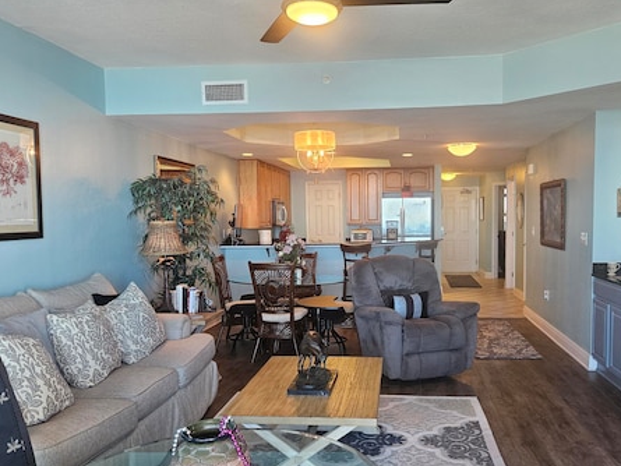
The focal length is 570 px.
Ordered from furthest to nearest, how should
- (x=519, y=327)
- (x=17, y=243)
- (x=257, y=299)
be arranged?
1. (x=519, y=327)
2. (x=257, y=299)
3. (x=17, y=243)

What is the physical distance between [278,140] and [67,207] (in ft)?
10.6

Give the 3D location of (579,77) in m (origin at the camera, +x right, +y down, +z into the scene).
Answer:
(1.86, -1.07, 3.91)

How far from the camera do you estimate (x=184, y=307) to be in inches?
196

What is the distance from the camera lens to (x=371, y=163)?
9.36 metres

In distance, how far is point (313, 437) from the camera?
223 centimetres

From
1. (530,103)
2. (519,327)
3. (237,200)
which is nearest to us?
(530,103)

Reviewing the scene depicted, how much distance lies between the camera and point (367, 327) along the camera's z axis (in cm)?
464

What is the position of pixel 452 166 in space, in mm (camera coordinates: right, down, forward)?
(2509, -1158, 9978)

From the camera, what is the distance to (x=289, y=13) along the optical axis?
2455 millimetres

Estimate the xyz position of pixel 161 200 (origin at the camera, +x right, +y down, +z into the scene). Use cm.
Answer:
(-129, -28, 507)

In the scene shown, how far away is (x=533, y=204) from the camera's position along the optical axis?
7202mm

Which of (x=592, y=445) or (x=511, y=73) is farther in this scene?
(x=511, y=73)

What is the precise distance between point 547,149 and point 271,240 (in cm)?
405

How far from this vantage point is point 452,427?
3.51 m

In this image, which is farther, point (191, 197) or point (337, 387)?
point (191, 197)

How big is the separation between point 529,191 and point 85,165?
17.9ft

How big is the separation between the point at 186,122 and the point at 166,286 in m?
1.48

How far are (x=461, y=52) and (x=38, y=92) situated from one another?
117 inches

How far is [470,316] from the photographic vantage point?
472 cm

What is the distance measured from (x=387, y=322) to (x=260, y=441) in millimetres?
2373

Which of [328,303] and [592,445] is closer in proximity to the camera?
[592,445]

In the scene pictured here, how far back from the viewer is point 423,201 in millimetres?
9453
